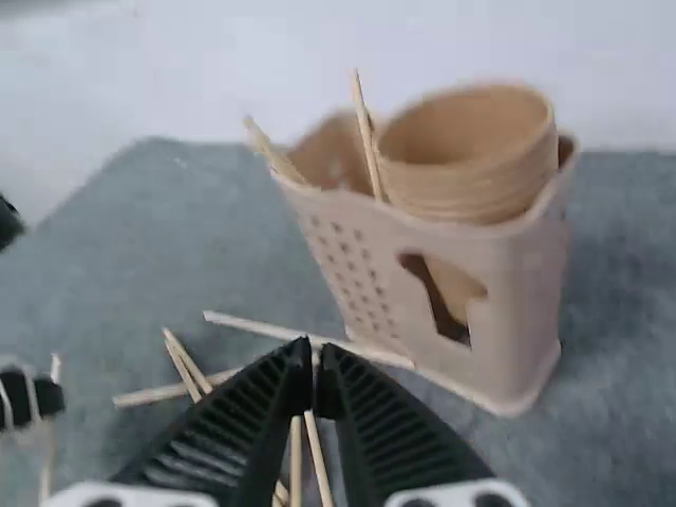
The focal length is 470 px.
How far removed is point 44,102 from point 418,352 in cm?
75.7

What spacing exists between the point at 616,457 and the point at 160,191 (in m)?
0.49

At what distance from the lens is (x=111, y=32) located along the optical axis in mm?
592

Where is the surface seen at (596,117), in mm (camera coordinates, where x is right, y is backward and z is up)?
(228, -440, 126)

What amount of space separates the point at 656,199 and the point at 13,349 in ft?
1.80

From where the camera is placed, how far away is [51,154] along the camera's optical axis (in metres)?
0.88

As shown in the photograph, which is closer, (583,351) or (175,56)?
(583,351)

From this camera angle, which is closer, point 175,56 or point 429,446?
point 429,446

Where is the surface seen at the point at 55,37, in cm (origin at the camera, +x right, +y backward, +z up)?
(-39.2, -63.6, 29.0)

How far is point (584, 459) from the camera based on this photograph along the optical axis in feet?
0.82

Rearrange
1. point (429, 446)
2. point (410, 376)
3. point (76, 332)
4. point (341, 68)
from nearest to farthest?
point (429, 446) → point (410, 376) → point (76, 332) → point (341, 68)

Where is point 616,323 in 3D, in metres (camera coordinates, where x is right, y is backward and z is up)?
(0.165, -0.294, -0.043)

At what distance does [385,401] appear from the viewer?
3.90 inches

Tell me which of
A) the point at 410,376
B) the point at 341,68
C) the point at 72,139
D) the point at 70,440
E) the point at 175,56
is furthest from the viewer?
the point at 72,139

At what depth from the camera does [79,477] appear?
323 mm

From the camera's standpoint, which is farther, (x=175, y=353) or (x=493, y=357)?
(x=175, y=353)

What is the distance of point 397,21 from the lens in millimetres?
446

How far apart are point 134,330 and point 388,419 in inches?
14.28

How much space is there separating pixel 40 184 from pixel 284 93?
0.71m

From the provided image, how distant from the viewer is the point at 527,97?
0.719 ft

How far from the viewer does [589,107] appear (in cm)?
43.8

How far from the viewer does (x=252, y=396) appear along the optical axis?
0.326ft

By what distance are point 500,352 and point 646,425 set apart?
0.08 m
